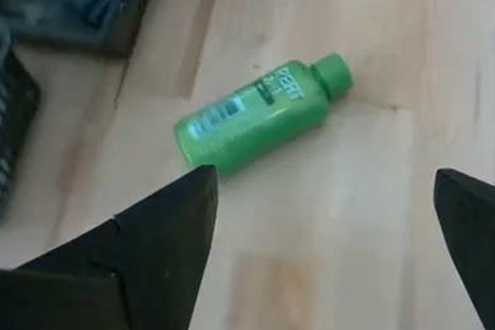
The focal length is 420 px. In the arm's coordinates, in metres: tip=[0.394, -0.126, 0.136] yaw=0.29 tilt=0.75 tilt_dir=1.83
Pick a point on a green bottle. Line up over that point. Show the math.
Green bottle: pixel (275, 108)
Where the gripper would land: (302, 236)
Gap right in the picture ≈ -0.014 m
Gap up in the picture ≈ 0.061 m
Picture right, in the arm's axes = (cos(yaw), sin(yaw)) = (cos(0.29), sin(0.29)) = (0.958, 0.286)
Picture up, in the arm's axes = (-sin(yaw), cos(yaw)) = (-0.286, 0.958)
Move = gap right × picture right + gap up × picture up = -0.014 × (0.958, 0.286) + 0.061 × (-0.286, 0.958) = (-0.031, 0.054) m
New position = tip + move = (0.394, -0.126) + (-0.031, 0.054) = (0.363, -0.072) m
Length of the move = √((-0.031)² + 0.054²) = 0.062 m
Lined up before the move (within 0.02 m)? 0.062 ≥ 0.02, so no
